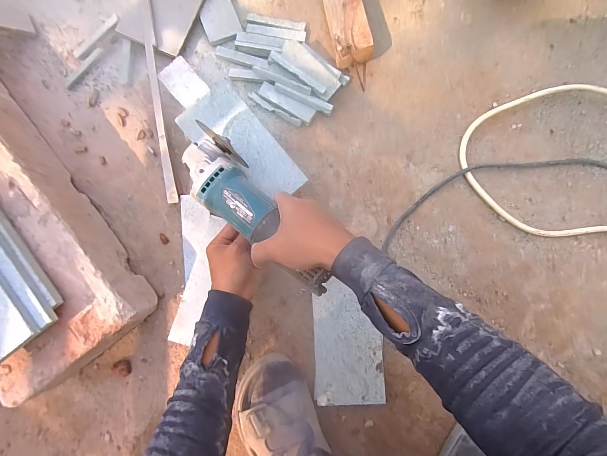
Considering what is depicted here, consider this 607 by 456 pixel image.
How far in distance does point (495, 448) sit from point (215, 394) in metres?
0.271

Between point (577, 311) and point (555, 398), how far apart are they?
1.238ft

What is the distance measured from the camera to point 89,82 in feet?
1.699

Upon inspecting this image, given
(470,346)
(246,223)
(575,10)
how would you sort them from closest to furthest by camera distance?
(470,346) < (246,223) < (575,10)

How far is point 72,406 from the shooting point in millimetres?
488

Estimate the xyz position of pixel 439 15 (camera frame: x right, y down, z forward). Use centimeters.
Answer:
(22.9, -35.9, 51.1)

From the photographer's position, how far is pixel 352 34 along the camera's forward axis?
46.4cm

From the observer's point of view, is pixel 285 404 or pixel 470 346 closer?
pixel 470 346

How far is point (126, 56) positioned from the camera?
1.663 feet

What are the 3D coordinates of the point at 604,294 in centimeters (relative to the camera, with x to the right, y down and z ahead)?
(47.0, 10.4, 47.1)

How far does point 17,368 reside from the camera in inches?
15.32

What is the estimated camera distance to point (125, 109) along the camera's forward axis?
0.514 meters

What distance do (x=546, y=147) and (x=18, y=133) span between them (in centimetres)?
82.1

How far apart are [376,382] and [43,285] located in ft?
1.514

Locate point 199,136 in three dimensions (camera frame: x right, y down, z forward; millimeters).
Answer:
(-155, -136, 452)

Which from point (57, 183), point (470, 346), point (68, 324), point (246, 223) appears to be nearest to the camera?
point (470, 346)

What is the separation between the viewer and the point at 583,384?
0.459 m

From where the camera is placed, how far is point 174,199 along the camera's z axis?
0.485 m

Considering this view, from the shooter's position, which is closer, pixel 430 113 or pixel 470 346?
pixel 470 346

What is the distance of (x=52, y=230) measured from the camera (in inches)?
15.80

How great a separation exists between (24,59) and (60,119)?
132 millimetres

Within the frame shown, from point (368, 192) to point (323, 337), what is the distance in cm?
23.9
